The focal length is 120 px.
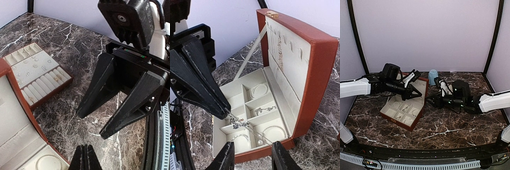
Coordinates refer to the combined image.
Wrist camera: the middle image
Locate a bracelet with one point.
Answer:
[260,90]

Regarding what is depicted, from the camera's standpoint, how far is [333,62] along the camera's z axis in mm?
95

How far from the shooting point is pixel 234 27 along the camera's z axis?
2.097 ft

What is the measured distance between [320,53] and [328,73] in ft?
0.09

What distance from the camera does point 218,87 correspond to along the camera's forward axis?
0.10 metres

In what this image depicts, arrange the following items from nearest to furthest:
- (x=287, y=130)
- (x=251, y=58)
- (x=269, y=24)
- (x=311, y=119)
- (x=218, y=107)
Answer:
(x=218, y=107) → (x=311, y=119) → (x=287, y=130) → (x=269, y=24) → (x=251, y=58)

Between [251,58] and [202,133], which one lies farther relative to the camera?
[251,58]

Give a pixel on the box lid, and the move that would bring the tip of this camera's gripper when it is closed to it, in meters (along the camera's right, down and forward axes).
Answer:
[320,77], offset (0.063, -0.059, 0.010)

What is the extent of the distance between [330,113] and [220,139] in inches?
10.84

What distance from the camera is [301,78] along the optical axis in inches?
6.24

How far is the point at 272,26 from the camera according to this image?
223 millimetres

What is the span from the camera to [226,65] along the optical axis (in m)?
0.59

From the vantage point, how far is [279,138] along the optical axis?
25.3cm

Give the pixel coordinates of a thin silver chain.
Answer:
[235,122]

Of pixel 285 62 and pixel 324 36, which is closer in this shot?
pixel 324 36

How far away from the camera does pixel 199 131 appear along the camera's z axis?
0.36 meters

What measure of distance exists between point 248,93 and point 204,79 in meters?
0.29

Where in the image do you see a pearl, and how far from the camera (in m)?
(260, 141), 0.263 m

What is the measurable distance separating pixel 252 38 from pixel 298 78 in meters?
0.64

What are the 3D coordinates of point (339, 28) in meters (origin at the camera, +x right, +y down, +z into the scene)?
(0.362, -0.241, 0.394)

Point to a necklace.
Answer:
(279, 53)

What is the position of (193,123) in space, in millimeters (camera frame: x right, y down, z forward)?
(-231, 147, 404)

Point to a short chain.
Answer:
(267, 109)
